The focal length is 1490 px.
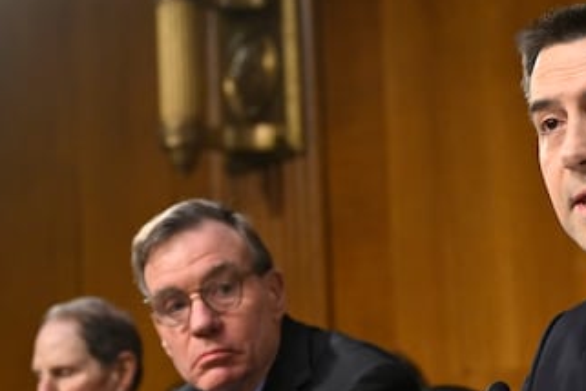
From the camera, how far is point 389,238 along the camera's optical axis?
465cm

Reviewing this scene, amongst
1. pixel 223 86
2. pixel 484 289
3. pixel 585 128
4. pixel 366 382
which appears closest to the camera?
pixel 585 128

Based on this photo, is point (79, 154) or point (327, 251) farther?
point (79, 154)

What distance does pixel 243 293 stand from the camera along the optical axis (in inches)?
120

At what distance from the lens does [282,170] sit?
16.5 feet

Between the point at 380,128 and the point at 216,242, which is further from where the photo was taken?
the point at 380,128

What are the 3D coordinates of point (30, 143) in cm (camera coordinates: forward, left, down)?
(671, 117, -23)

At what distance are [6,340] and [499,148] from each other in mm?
3255

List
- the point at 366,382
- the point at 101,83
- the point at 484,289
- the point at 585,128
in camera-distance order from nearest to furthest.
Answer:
1. the point at 585,128
2. the point at 366,382
3. the point at 484,289
4. the point at 101,83

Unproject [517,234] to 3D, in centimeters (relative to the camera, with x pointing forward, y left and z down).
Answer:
(426, -64, 11)

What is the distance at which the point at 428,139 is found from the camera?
4541 millimetres

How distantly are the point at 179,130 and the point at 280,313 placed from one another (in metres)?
1.94

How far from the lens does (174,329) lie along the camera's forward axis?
3.06 meters

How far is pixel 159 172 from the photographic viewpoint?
577 centimetres

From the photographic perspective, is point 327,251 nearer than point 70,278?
Yes

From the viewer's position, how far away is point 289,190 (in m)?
4.99

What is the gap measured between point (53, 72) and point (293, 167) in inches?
74.8

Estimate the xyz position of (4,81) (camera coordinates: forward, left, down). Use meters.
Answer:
(6.92, 1.32, -0.52)

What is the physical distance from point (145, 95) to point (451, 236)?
1.87 metres

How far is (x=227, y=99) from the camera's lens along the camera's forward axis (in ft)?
16.7

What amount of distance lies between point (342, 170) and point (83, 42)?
1898 mm

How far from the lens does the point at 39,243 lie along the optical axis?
6.60 m

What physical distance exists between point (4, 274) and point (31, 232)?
0.33m
